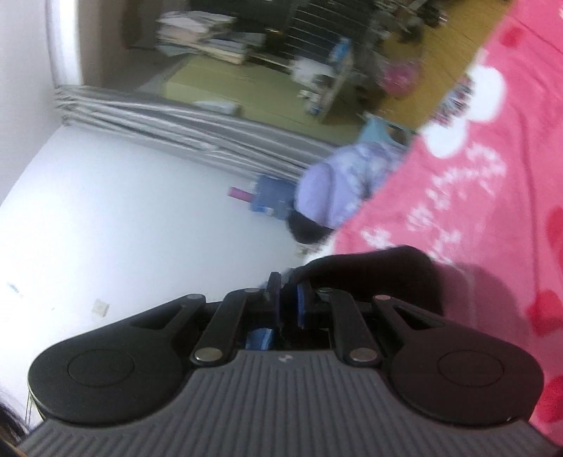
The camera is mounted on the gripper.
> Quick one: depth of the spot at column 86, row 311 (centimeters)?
109.2
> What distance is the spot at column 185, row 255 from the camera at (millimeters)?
1460
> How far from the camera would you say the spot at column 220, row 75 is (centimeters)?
188.4
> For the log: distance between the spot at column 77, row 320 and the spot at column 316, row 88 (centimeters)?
219.7
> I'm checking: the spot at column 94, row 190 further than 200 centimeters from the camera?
No
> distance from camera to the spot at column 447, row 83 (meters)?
1.093
